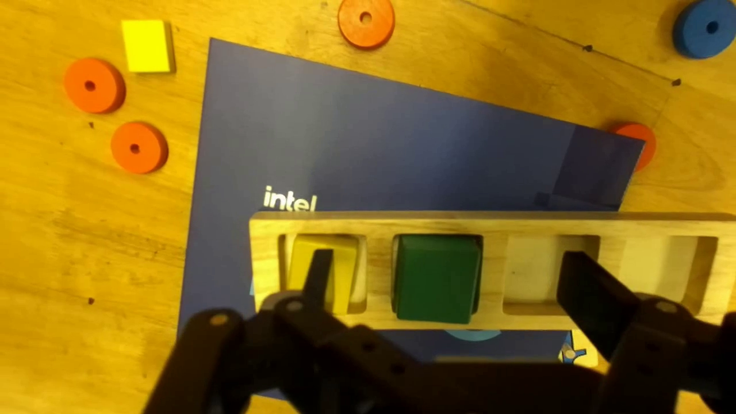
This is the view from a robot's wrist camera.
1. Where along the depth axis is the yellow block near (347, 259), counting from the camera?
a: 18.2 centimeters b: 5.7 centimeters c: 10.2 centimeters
a: 18.2 centimeters
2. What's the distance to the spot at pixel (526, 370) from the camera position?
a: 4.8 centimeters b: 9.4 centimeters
b: 9.4 centimeters
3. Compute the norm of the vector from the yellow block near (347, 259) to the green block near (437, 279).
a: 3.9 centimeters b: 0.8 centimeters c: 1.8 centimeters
a: 3.9 centimeters
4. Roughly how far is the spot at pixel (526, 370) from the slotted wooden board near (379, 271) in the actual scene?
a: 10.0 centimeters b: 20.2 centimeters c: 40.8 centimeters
a: 10.0 centimeters
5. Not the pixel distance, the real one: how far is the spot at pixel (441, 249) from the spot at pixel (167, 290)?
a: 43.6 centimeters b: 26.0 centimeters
b: 26.0 centimeters
